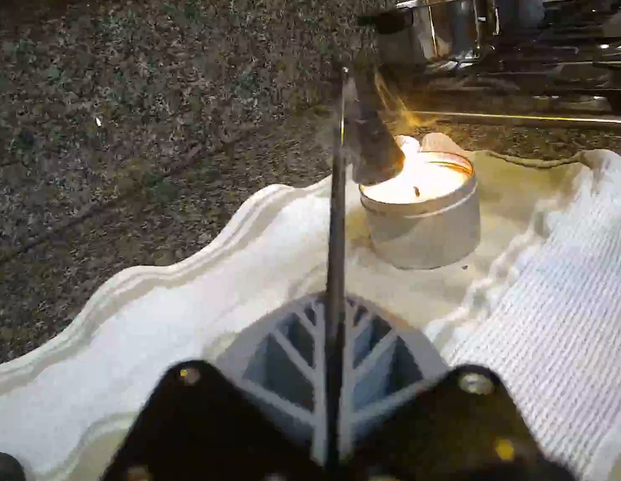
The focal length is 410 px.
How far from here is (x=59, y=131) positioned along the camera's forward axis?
1.582 feet

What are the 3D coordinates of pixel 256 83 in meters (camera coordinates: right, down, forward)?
(-0.090, -0.255, 0.646)

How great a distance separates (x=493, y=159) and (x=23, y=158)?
1.746 feet

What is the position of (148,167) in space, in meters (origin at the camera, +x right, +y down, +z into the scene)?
(-0.231, -0.099, 0.570)

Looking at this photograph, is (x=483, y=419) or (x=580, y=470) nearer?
(x=483, y=419)

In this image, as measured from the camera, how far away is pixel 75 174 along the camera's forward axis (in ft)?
1.671

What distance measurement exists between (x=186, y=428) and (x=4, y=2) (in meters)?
0.559

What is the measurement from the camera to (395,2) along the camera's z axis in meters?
0.806

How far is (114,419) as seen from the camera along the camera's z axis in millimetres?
228

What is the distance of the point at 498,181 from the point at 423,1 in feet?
1.207

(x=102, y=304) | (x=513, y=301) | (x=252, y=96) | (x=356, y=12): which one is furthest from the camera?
(x=356, y=12)

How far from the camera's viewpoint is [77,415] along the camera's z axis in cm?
23.6

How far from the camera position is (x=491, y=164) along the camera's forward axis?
0.354 m

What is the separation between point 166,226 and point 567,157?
408 mm

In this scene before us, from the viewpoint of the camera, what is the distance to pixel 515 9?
0.696 meters

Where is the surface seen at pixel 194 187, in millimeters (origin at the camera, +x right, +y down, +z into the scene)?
(-151, -65, 524)

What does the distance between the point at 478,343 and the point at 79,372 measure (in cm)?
25.0

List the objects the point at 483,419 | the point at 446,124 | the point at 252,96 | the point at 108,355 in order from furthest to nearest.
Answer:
1. the point at 252,96
2. the point at 446,124
3. the point at 108,355
4. the point at 483,419

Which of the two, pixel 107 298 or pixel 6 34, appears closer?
pixel 107 298

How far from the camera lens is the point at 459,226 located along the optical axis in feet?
0.835

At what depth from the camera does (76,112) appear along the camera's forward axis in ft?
1.603

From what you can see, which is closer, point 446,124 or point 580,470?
point 580,470

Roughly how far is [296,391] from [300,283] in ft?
0.662
